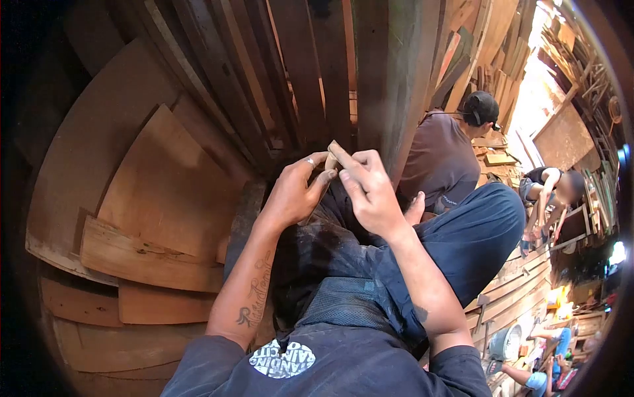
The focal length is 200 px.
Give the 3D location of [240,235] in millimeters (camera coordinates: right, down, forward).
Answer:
(-156, 74, 367)

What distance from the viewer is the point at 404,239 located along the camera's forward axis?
287 millimetres

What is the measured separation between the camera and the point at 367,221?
301 millimetres

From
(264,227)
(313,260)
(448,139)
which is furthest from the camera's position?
(448,139)

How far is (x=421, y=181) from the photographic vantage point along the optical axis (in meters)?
0.822

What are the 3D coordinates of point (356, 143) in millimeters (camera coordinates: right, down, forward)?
(191, -290, 1065)

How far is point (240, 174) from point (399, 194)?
0.732 meters

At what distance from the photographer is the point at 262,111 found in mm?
866

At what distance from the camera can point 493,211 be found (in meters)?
0.236

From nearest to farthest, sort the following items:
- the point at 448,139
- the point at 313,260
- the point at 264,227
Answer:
the point at 264,227
the point at 313,260
the point at 448,139

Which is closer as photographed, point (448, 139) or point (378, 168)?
point (378, 168)

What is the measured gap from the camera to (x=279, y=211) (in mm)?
292

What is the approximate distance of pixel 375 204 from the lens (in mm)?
292

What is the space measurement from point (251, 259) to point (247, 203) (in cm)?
16.3

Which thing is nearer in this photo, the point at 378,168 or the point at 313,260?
the point at 378,168

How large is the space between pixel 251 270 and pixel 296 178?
0.503ft

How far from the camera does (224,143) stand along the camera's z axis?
2.276ft

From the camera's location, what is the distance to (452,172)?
736 millimetres

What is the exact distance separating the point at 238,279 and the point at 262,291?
0.152 ft

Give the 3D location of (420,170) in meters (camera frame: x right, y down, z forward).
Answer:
(0.437, -0.118, 0.817)

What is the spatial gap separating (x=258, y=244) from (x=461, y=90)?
1929 millimetres

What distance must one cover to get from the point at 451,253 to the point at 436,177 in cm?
58.6

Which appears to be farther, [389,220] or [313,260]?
[313,260]
